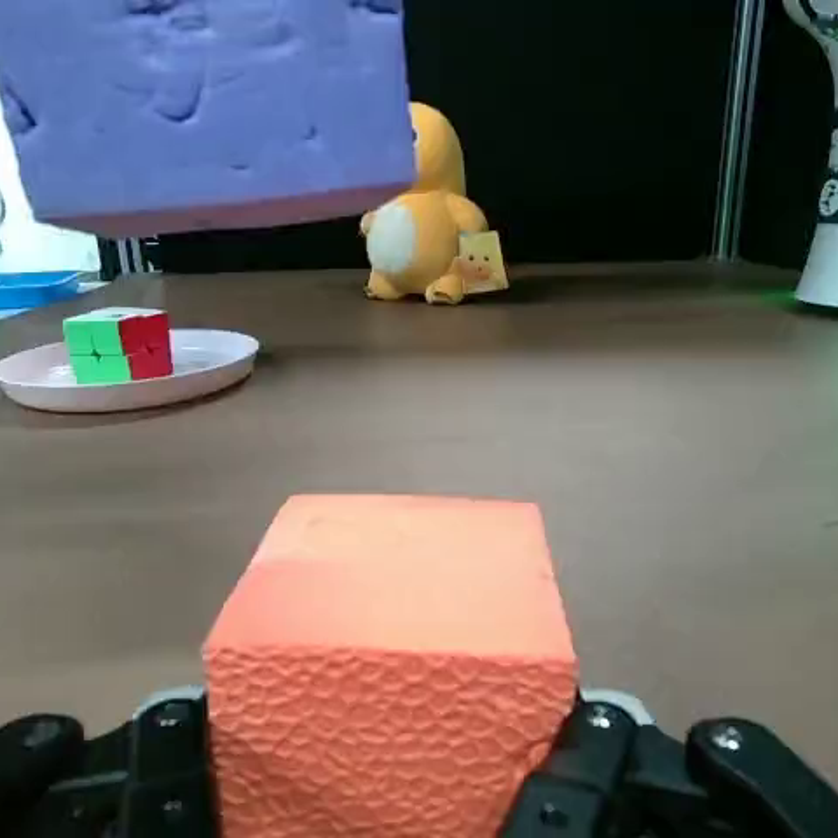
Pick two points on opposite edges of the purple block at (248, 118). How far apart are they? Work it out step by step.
True span ≈ 12.9 cm
Opposite edges: (6, 118), (409, 118)
Apparent span = 409 − 6 = 403 px
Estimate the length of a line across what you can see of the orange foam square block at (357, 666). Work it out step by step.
True span ≈ 5.6 cm
Opposite edges: (206, 666), (575, 666)
Apparent span = 575 − 206 = 369 px
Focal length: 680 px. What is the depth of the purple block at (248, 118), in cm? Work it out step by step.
Distance from the camera = focal length × true span ÷ apparent span = 680 × 12.9 ÷ 403 = 21.8 cm
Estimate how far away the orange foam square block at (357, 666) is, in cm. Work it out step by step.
Distance from the camera = focal length × true span ÷ apparent span = 680 × 5.6 ÷ 369 = 10.3 cm
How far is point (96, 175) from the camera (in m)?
0.223
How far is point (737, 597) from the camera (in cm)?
22.5
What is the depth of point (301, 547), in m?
0.131
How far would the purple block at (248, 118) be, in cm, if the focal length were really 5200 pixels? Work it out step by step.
Distance from the camera = focal length × true span ÷ apparent span = 5200 × 12.9 ÷ 403 = 166.5 cm
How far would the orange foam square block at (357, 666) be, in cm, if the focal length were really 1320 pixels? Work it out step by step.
Distance from the camera = focal length × true span ÷ apparent span = 1320 × 5.6 ÷ 369 = 20.0 cm
